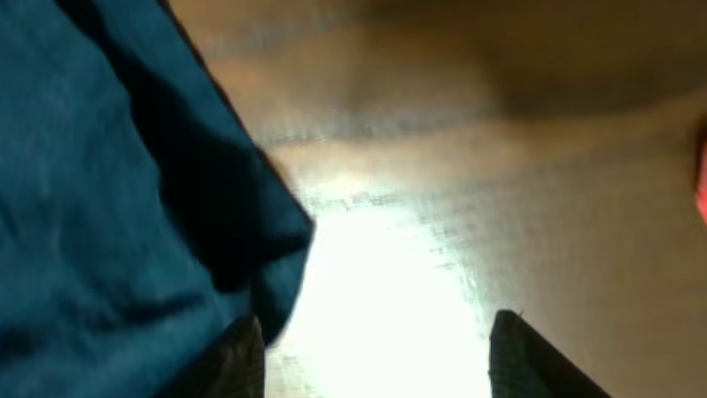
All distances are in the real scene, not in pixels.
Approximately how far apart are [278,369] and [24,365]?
0.284 ft

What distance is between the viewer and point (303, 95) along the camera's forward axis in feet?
0.43

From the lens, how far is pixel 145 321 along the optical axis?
16.5 cm

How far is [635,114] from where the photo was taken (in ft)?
0.40

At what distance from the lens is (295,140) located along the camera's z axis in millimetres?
136

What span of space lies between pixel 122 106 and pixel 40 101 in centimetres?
2.4

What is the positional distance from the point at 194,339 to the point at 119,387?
0.116ft

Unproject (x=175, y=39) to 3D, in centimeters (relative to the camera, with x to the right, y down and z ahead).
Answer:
(-4.5, -4.0, 13.0)

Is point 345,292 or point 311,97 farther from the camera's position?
point 345,292

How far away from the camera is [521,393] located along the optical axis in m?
0.08

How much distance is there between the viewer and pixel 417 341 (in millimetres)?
154

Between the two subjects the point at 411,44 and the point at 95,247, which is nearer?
the point at 411,44

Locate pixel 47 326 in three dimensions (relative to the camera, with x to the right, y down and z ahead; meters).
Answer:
(-0.097, 0.040, 0.171)

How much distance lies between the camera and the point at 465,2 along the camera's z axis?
0.12 metres

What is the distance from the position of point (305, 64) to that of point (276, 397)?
105 millimetres

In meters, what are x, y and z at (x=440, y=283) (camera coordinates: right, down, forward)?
(0.024, 0.023, 0.146)

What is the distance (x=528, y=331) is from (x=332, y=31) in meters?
0.08

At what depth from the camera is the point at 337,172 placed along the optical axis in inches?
5.42

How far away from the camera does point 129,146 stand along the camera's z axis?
0.14 meters

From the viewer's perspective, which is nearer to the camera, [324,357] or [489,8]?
[489,8]

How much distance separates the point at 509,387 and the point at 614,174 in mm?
70
